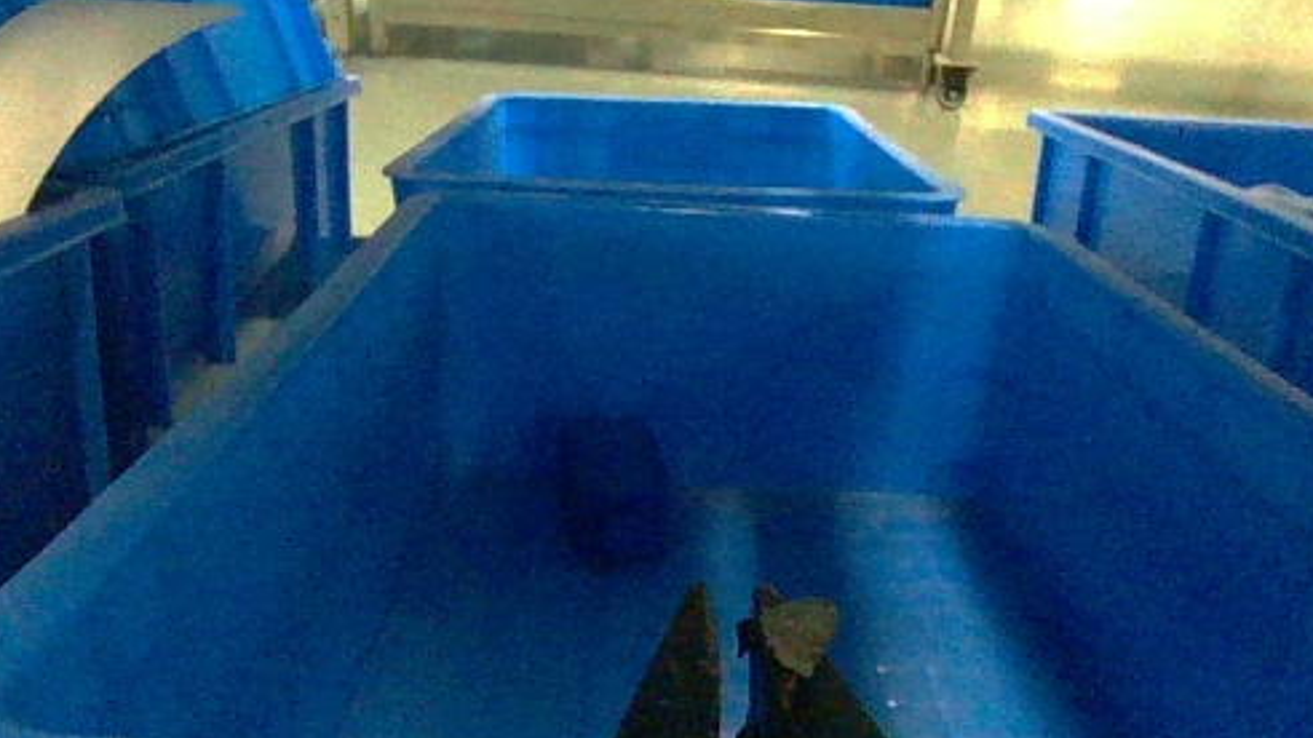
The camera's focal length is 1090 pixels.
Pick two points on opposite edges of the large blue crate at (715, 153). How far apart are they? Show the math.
Physical span ≈ 32.1 cm
Edge pixels: (416, 148), (916, 158)
Apparent span = √((916 − 416)² + (158 − 148)²) = 500 px
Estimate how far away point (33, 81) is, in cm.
48.3
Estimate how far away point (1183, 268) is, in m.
0.69
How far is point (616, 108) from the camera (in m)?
0.96
